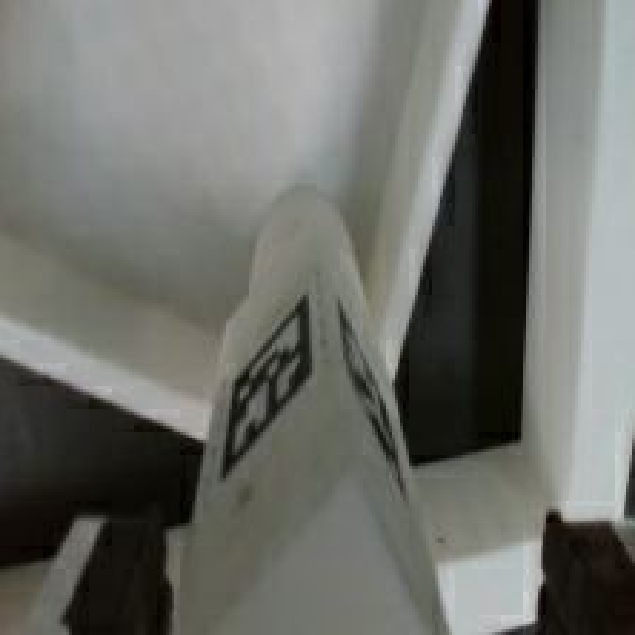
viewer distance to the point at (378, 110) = 13.6 cm
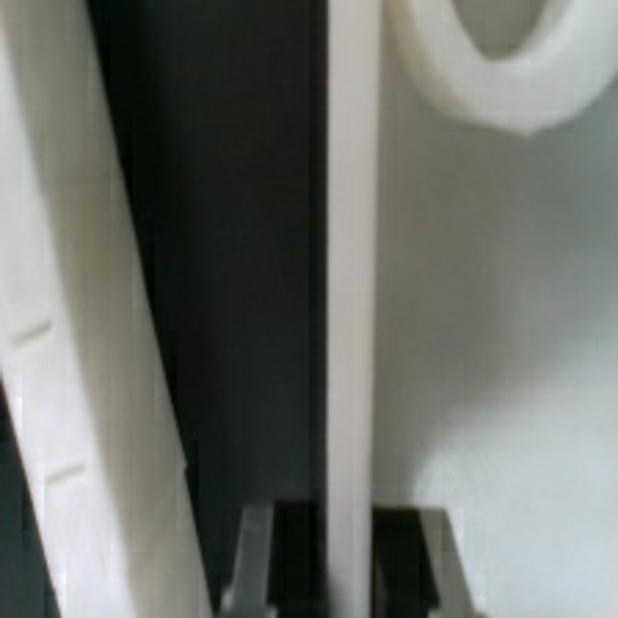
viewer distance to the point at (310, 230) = 11.5 cm
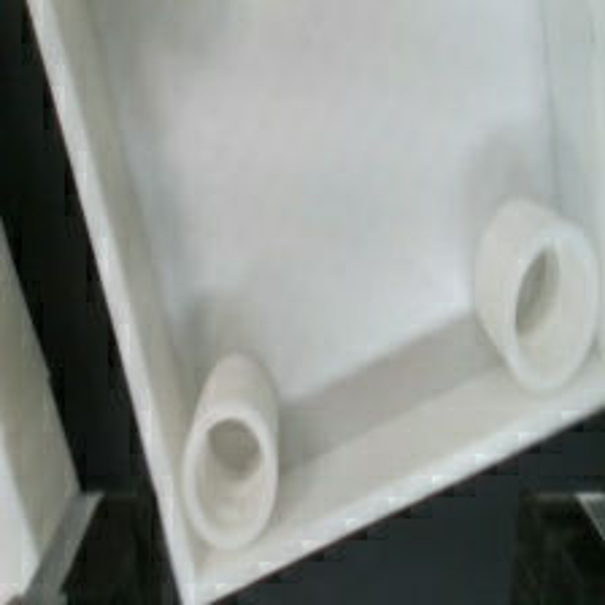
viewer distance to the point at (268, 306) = 16.0 cm
